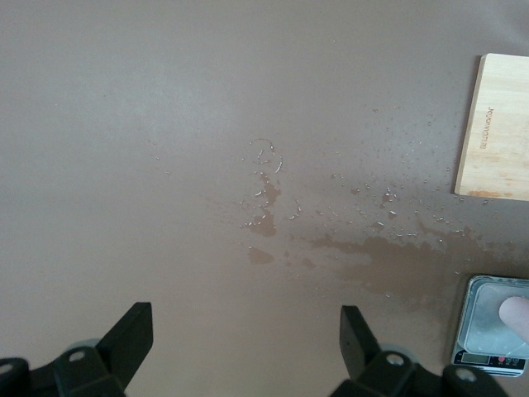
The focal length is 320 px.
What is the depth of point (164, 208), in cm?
58.9
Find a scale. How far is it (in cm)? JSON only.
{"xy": [485, 345], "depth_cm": 59.8}
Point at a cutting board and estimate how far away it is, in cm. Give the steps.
Position in the image: (494, 156)
Edges: (491, 196), (502, 55)
Size in pixels = √((502 - 491)² + (196 - 55)²) = 141 px
Real size ≈ 24.0 cm
Distance = focal length · real size / size in pixels = 320 · 24.0 / 141 = 54.5 cm
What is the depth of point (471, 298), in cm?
58.8
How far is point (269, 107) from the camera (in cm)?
55.7
